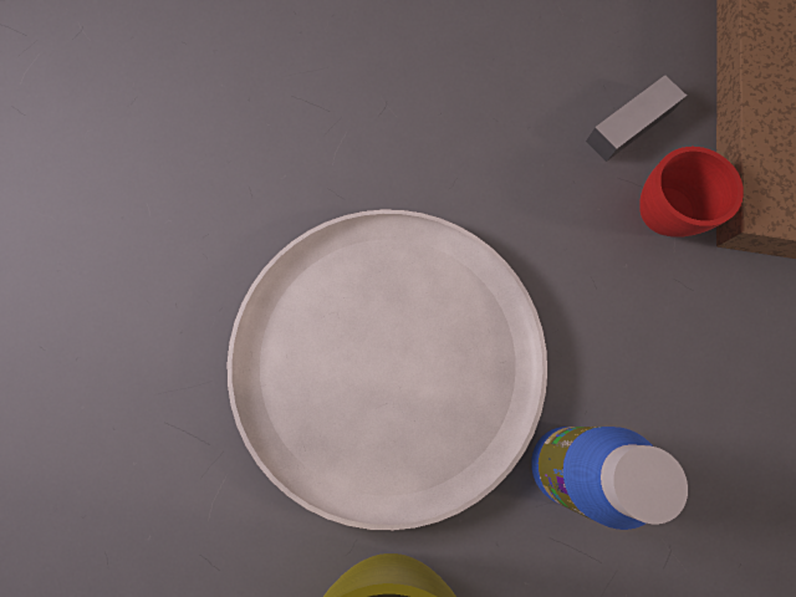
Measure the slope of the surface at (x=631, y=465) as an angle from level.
0°
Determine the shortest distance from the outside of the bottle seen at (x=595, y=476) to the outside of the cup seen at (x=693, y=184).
5.3 inches
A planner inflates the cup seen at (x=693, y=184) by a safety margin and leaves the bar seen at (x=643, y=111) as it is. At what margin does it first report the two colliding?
1.1 inches
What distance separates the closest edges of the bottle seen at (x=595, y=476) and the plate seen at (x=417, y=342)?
0.3 inches
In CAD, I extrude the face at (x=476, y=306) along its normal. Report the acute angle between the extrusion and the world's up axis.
0°
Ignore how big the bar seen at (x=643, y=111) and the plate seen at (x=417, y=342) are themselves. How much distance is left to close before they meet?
4.3 inches
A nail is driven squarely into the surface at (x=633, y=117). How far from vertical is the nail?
0°
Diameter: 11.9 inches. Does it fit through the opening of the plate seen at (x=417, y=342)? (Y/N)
N
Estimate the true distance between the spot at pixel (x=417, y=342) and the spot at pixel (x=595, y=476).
5.1 inches
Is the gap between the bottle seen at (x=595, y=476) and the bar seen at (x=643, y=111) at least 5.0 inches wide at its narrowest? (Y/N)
Y
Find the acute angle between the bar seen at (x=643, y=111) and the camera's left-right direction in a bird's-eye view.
38°
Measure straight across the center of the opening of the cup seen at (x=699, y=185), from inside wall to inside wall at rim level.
1.8 inches
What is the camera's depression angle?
75°
